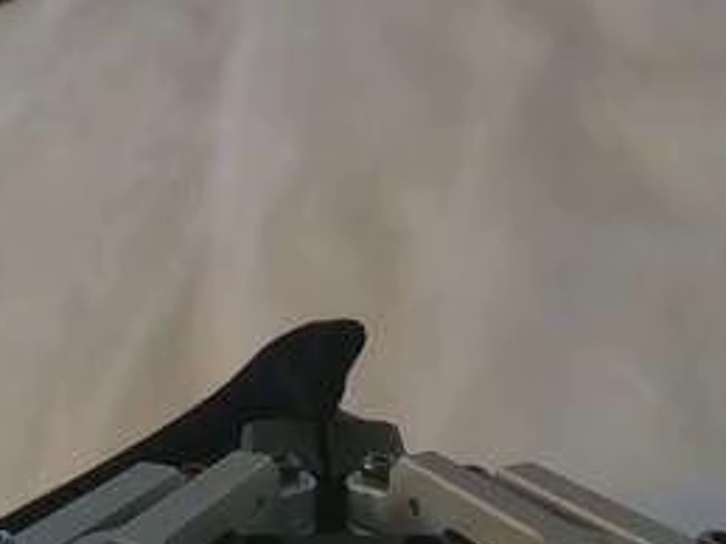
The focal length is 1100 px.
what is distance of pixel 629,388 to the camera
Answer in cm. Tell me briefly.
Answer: Approximately 29.2 cm.
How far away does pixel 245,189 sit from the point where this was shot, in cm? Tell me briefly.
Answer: Looks like 48.7 cm.
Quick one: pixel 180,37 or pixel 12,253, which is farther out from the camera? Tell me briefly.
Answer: Pixel 180,37, by depth.
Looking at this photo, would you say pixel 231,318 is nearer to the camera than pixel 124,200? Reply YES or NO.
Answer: YES
